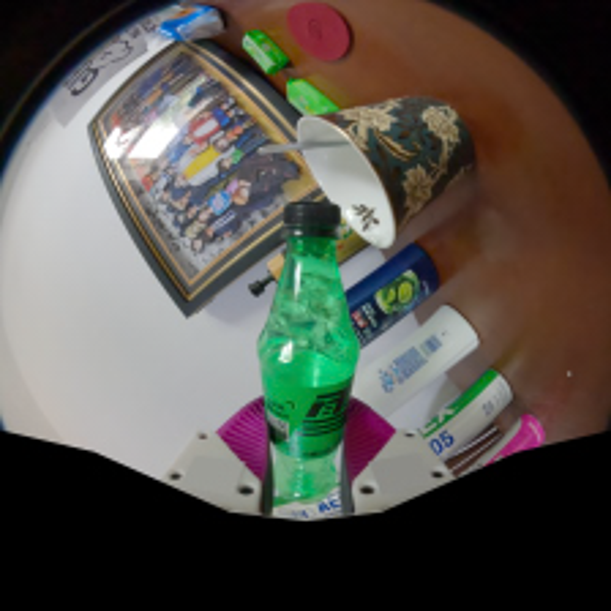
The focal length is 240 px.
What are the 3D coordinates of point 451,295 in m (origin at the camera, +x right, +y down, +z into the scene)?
(0.192, -0.012, 0.273)

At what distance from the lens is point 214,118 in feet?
0.90

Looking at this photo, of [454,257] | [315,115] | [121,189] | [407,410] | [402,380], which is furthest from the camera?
[407,410]

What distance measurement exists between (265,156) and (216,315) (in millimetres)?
303

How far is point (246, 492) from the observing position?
6.5 cm

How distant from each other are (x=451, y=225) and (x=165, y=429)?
76.4 centimetres

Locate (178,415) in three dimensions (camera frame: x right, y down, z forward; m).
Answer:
(-0.330, 0.289, 0.505)

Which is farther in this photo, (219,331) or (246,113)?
(219,331)

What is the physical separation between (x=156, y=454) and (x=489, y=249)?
0.93 metres

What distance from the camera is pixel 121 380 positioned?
471 mm

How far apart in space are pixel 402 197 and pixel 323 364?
0.08 metres

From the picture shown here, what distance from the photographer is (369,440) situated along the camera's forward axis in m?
0.10

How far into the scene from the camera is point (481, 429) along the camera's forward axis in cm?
20.8

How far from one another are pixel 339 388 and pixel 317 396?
1.1cm

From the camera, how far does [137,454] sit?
0.54 m

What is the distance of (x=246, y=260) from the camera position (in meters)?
0.34

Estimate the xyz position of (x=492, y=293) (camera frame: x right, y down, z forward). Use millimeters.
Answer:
(183, -11, 181)

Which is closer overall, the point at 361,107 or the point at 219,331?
the point at 361,107

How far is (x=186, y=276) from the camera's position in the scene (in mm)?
372

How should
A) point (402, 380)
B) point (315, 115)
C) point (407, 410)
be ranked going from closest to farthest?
point (315, 115) < point (402, 380) < point (407, 410)

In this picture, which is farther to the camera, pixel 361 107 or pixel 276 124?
pixel 276 124

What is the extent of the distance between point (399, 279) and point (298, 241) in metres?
0.21

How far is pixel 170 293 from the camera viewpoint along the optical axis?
14.29 inches
